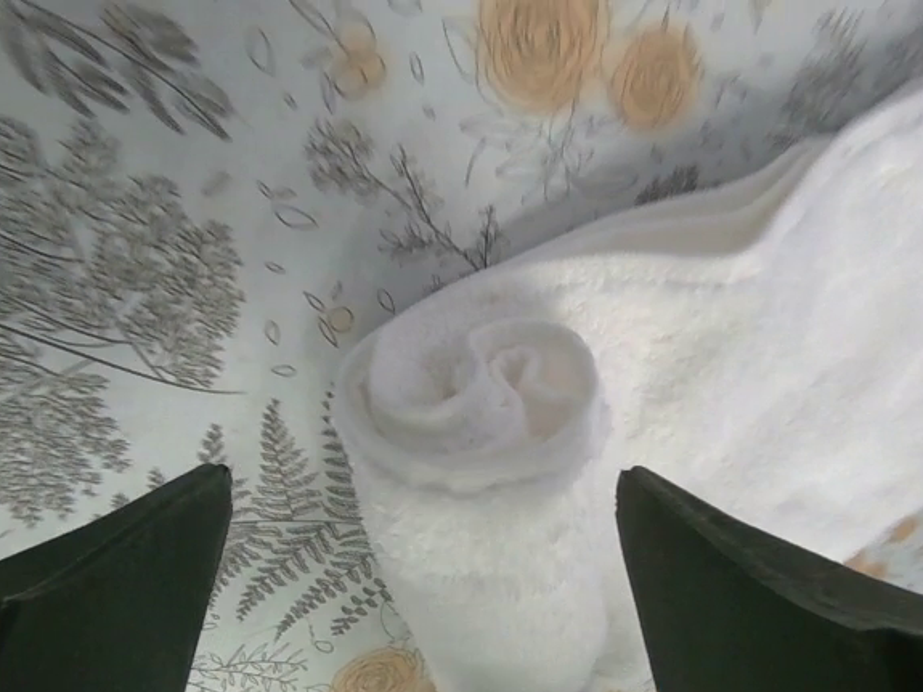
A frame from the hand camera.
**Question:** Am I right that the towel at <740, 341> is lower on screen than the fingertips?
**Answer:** no

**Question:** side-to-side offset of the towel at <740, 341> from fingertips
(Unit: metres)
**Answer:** right by 0.104

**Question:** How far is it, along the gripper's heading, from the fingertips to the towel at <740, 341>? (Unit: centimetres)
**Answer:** 8.0

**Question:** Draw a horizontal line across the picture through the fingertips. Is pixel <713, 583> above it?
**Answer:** no

